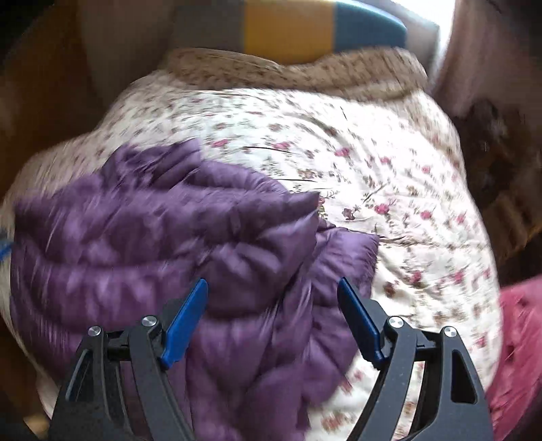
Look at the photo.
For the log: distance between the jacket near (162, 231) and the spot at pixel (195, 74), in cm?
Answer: 90.5cm.
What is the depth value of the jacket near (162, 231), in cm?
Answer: 15.2cm.
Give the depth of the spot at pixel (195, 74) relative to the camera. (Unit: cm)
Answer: 69.6cm.
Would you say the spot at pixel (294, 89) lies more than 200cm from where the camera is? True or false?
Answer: False.
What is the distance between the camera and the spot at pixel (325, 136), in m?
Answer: 0.332m.
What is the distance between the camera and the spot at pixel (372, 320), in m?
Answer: 0.072m.
